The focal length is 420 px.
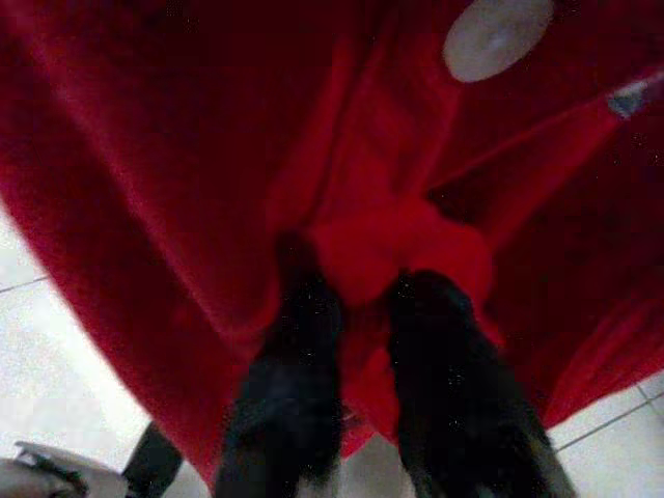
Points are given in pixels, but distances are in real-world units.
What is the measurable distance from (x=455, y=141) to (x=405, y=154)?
12 mm

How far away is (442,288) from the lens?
0.080 metres

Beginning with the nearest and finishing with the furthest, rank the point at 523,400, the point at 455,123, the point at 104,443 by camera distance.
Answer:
the point at 523,400, the point at 455,123, the point at 104,443

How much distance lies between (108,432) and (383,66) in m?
0.665

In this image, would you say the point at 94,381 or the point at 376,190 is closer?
the point at 376,190

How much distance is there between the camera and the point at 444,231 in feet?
0.364

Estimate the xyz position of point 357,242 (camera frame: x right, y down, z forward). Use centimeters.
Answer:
(0.6, -0.1, 9.5)

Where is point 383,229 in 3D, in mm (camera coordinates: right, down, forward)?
(12, -4, 99)

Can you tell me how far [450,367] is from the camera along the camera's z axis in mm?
63

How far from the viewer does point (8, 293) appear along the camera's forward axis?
65.8 cm

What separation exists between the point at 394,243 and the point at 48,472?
1.268ft

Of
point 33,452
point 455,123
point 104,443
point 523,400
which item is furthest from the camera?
point 104,443

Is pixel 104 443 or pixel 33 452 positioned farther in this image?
pixel 104 443

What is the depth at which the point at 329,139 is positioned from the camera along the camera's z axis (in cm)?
8.7

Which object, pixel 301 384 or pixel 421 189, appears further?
pixel 421 189

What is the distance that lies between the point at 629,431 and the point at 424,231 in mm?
757

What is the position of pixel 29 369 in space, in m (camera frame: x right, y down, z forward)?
(-0.445, 0.181, 0.607)

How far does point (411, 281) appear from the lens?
82mm

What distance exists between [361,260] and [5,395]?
715 mm

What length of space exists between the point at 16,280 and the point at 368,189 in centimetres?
77.6

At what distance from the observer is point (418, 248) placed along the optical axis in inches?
4.13

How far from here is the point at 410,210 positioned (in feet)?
0.335

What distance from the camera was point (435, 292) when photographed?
0.263 ft
